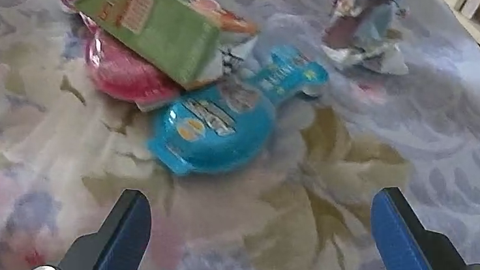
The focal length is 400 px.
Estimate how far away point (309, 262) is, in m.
0.15
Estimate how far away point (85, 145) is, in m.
0.16
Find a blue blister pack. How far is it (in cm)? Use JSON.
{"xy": [233, 113], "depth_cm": 18.2}
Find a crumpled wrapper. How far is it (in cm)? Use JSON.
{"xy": [365, 18], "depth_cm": 24.2}
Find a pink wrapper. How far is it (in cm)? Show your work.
Location: (117, 72)
Endpoints: (103, 93), (133, 51)
Size in the image = √((133 - 103)² + (93 - 51)²) = 52 px
True size ≈ 2.4 cm
Distance = focal length · true size / size in the image = 400 · 2.4 / 52 = 18.5 cm
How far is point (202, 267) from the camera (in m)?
0.14
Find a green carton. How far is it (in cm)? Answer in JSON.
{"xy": [149, 18], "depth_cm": 18.0}
